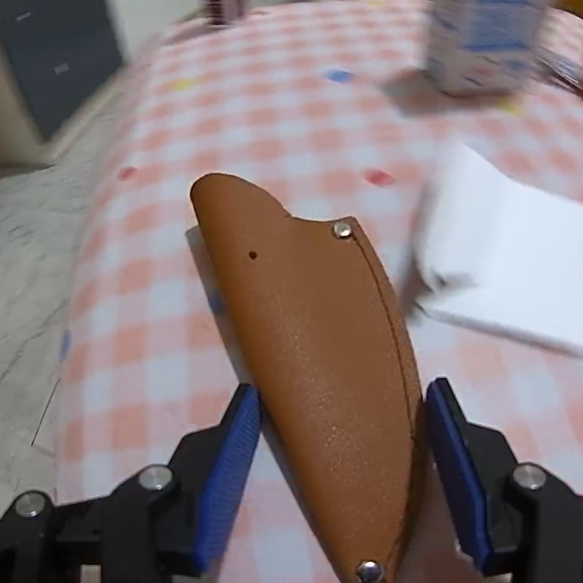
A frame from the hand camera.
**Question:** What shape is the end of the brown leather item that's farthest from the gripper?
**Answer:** Rounded, with a curved dip

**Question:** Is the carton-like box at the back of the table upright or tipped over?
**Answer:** Upright

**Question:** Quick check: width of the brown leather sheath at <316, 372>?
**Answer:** 47 mm

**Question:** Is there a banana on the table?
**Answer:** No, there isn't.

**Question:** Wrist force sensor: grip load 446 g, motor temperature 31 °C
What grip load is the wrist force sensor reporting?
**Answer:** The wrist force sensor reports a grip load of 446 g.

